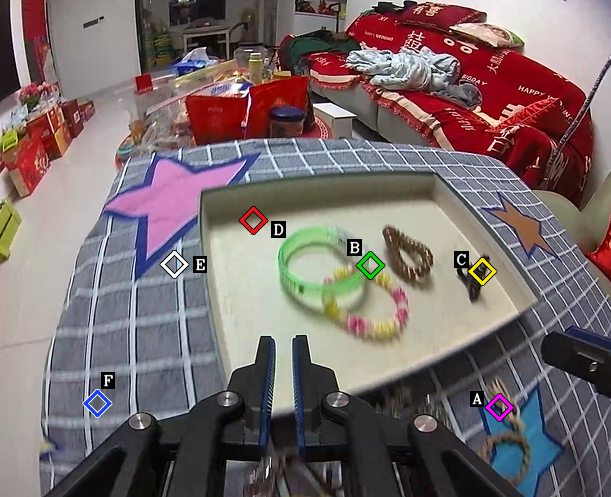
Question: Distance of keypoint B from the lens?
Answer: 251 millimetres.

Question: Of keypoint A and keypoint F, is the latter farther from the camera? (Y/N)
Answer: N.

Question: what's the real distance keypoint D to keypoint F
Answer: 218 millimetres.

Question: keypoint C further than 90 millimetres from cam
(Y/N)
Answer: Y.

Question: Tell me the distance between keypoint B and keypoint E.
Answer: 177 millimetres.

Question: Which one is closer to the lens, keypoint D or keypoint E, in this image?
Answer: Keypoint E.

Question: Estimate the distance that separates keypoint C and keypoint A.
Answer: 124 millimetres.

